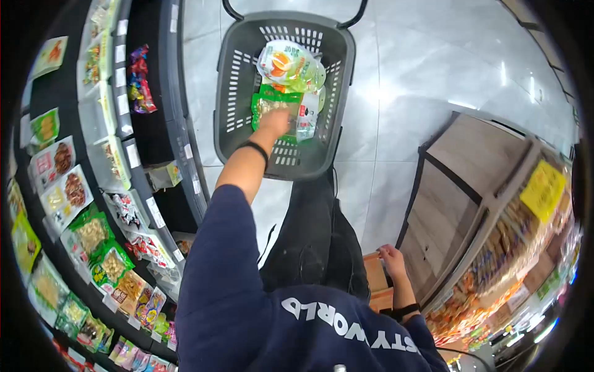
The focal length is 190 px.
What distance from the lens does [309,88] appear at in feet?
2.22

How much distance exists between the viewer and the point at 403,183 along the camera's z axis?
112.3cm

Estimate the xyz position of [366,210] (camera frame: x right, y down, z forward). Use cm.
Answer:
(47.0, 16.9, 124.5)

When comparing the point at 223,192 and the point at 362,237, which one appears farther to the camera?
the point at 362,237

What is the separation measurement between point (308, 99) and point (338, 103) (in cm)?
25.2

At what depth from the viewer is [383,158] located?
3.437ft

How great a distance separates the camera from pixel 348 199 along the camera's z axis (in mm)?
1208

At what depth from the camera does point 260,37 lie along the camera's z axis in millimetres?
502

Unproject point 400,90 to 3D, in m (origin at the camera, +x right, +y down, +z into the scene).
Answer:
(0.560, -0.525, 0.834)

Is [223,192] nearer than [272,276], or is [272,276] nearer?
[223,192]

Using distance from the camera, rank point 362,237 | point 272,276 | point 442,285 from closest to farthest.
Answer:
1. point 272,276
2. point 442,285
3. point 362,237

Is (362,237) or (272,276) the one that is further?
(362,237)

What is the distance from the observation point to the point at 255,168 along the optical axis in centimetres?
33.2

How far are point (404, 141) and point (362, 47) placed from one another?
583 millimetres

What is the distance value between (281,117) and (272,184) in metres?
0.75

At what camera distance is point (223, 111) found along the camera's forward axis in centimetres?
54.1

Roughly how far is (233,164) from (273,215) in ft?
3.42

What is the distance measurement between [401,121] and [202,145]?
1.21m

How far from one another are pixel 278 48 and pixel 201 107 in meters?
0.65

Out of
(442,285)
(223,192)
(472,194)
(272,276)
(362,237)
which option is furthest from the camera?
(362,237)

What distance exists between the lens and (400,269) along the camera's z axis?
0.40 meters

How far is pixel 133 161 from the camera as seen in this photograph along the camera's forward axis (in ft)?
1.88

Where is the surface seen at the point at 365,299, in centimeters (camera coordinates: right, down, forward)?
(19.8, 33.2, 46.4)
